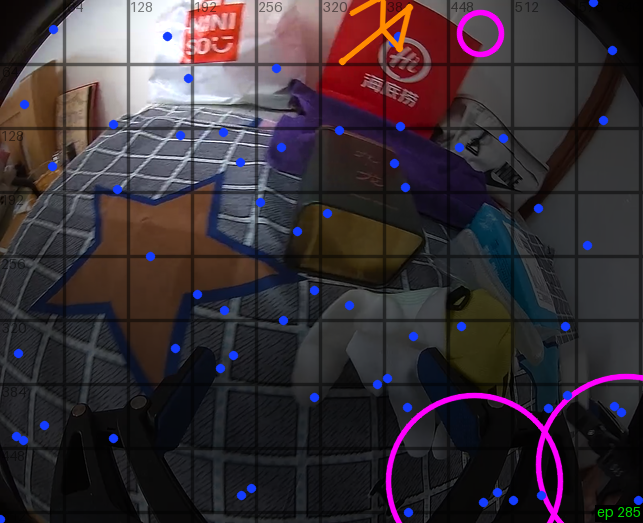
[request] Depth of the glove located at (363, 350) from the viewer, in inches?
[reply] 4.8
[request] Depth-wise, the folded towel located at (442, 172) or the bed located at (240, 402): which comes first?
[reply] bed
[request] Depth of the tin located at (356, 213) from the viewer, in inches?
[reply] 5.0
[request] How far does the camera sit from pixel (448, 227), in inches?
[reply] 10.8
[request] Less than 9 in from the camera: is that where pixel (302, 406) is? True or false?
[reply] True.
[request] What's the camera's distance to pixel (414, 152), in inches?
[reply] 14.3
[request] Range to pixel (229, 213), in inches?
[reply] 7.0
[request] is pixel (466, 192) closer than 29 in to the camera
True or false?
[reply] True.
